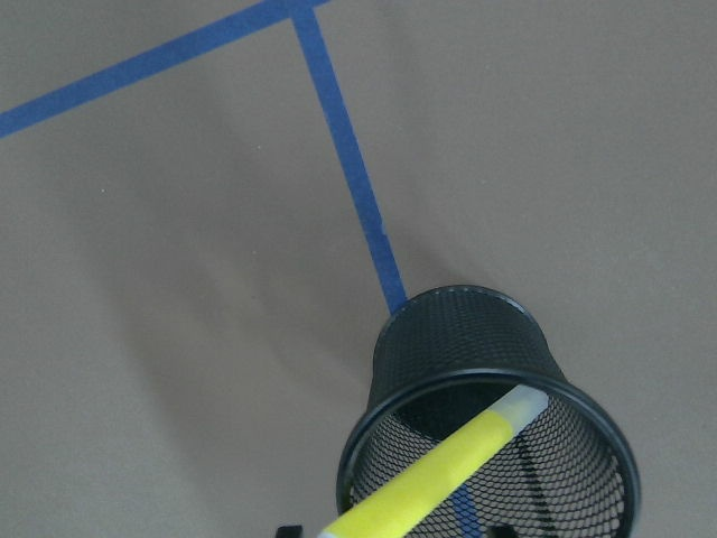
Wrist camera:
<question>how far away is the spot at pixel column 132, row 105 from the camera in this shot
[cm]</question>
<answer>Measured from the camera, the spot at pixel column 132, row 105 is 23.6 cm away.</answer>
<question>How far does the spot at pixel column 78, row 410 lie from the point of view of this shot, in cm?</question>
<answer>The spot at pixel column 78, row 410 appears at a camera distance of 28.0 cm.</answer>
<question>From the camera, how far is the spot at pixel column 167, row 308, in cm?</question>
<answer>Along the camera's viewing axis, the spot at pixel column 167, row 308 is 25.9 cm out.</answer>
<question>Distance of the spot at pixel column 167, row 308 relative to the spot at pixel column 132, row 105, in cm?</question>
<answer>distance from the spot at pixel column 132, row 105 to the spot at pixel column 167, row 308 is roughly 9.7 cm</answer>
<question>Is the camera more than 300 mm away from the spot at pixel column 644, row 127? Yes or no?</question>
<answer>No</answer>
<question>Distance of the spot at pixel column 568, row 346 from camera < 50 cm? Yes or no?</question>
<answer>Yes</answer>
